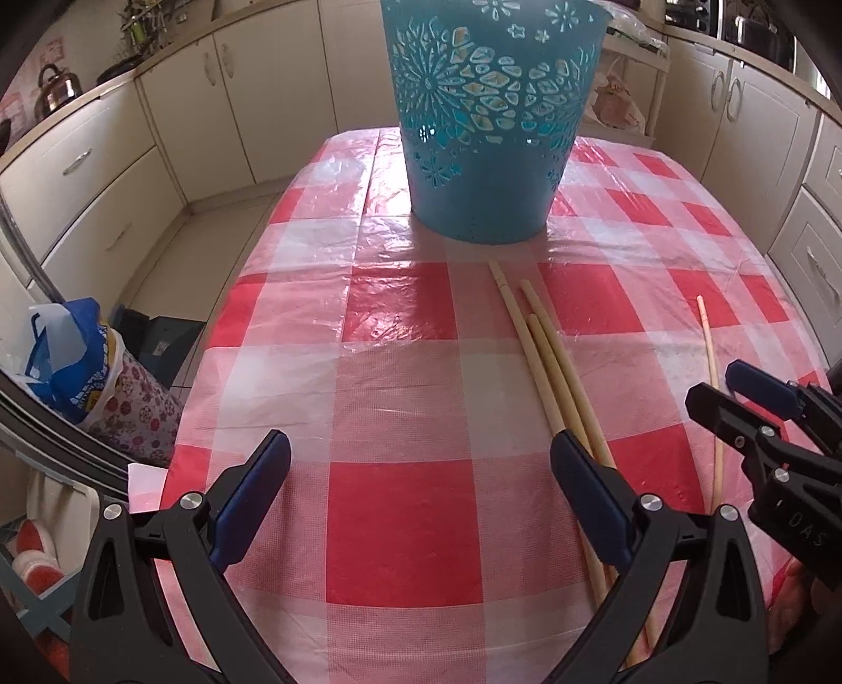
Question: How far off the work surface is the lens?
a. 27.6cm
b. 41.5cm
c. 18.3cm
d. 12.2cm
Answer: d.

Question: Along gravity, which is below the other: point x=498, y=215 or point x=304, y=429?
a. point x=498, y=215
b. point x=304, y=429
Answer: b.

